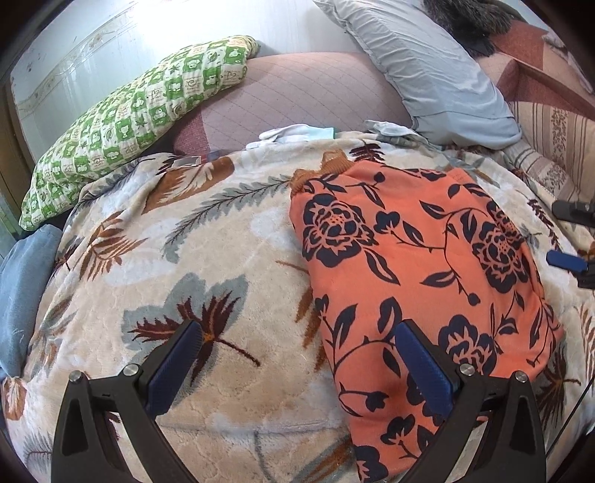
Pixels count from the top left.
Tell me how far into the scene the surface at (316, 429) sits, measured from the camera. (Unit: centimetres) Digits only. 12.7
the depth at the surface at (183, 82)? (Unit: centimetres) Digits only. 28.1
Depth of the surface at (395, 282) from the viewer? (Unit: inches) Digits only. 5.6
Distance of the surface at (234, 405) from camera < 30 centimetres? Yes.
